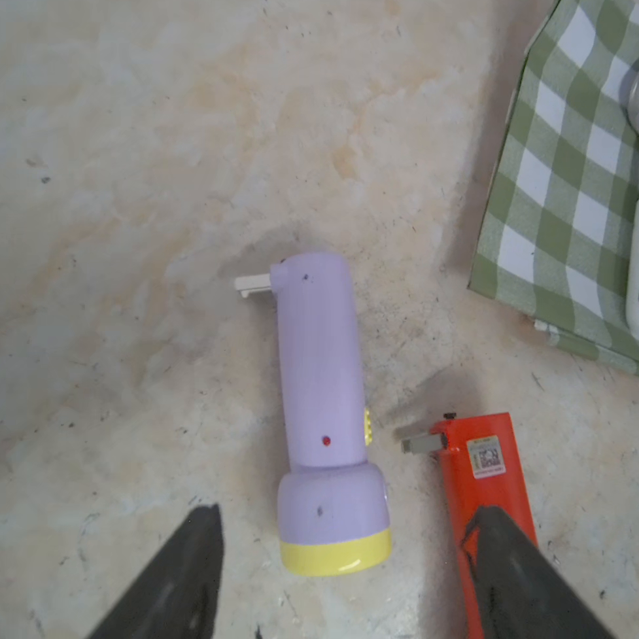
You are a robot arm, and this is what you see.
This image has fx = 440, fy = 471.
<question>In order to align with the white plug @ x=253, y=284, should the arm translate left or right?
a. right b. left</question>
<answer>b.</answer>
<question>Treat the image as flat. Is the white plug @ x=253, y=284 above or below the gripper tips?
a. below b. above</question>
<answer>b.</answer>
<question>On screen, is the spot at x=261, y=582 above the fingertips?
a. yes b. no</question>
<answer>b.</answer>
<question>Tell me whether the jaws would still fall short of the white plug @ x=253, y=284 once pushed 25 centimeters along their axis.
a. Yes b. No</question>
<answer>b.</answer>
